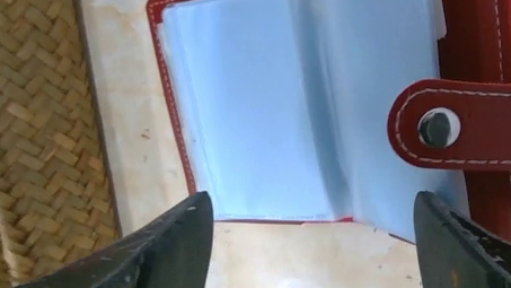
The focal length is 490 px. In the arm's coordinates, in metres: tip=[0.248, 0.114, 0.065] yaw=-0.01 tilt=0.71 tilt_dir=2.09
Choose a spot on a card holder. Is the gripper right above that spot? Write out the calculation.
Card holder: pixel (360, 119)
Going straight down, the gripper lands at: (353, 164)
Error right in the image ≈ 0.004 m
Error up in the image ≈ 0.019 m
Image right, in the arm's axes = (cos(yaw), sin(yaw)) = (cos(-0.01), sin(-0.01)) = (1.000, -0.010)
Image up, in the arm's axes = (-sin(yaw), cos(yaw)) = (0.010, 1.000)
Move = error right · image right + error up · image up = 0.004 · (1.000, -0.010) + 0.019 · (0.010, 1.000) = (0.004, 0.019) m
Target = tip + move = (0.248, 0.114) + (0.004, 0.019) = (0.252, 0.133) m
Distance to move = √(0.004² + 0.019²) = 0.019 m
Lined up (within 0.02 m)? 0.019 < 0.02, so yes
